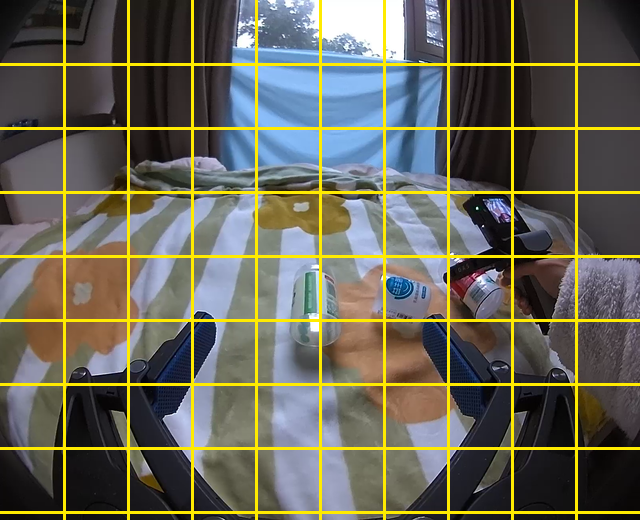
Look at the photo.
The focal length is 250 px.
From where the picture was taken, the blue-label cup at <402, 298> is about 30.1 cm away.
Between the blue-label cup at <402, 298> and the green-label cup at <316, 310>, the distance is 11.6 cm.
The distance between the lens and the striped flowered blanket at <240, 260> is 42.8 cm.
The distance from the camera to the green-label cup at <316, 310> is 26.5 cm.
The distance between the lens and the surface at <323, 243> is 49.7 cm.
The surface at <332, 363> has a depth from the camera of 26.3 cm.
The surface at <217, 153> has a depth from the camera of 93.1 cm.
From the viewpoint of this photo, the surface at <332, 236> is 51.9 cm away.
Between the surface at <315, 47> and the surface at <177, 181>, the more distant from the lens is the surface at <315, 47>.
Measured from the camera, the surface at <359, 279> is 40.3 cm away.
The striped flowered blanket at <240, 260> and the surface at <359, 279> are 21.1 cm apart.
